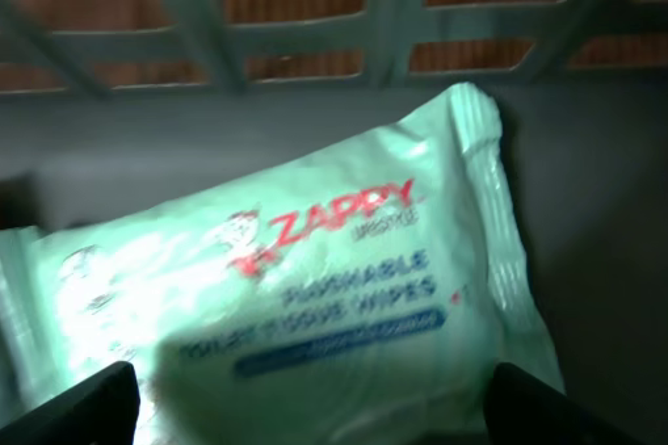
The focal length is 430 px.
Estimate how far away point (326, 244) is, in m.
0.097
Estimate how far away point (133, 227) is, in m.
0.105
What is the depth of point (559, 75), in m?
0.107
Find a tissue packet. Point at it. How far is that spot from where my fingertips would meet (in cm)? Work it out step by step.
Where the fingertips would meet: at (303, 387), depth ~ 9.5 cm
Tissue packet: at (309, 299), depth ~ 9.8 cm
Ahead = object depth - fingertip depth = 9.8 - 9.5 = 0.3 cm
Right of the fingertips ~ 0.1 cm
Down from the fingertips ~ -1.9 cm
Straight-line distance = sqrt(ahead**2 + right**2 + down**2) = sqrt(0.3**2 + 0.1**2 + (-1.9)**2) = 1.9 cm
